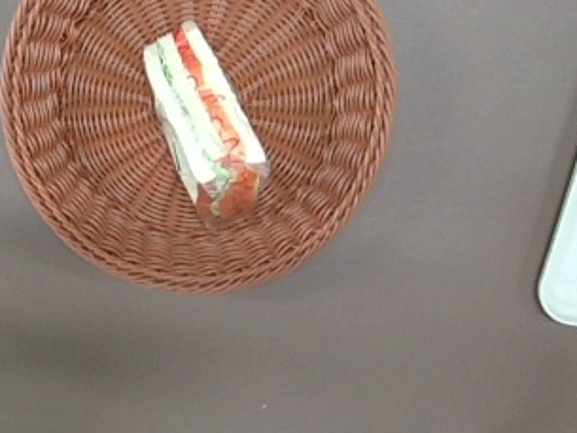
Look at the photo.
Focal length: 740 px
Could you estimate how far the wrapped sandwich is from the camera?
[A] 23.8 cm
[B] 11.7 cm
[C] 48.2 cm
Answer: [C]
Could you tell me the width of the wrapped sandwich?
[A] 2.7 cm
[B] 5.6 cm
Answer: [B]
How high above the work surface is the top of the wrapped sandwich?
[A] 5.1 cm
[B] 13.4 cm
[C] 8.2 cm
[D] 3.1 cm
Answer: [B]
